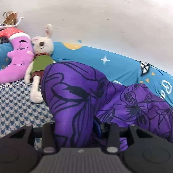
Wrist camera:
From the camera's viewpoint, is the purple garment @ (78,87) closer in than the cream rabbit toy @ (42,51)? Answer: yep
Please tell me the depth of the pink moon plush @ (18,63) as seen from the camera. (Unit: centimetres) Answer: 41.2
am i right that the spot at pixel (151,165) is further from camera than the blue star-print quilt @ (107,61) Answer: nope
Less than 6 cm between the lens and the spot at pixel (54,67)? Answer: nope
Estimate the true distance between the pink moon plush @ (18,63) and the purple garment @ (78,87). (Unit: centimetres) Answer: 44.1
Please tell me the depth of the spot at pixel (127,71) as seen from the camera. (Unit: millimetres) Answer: 482
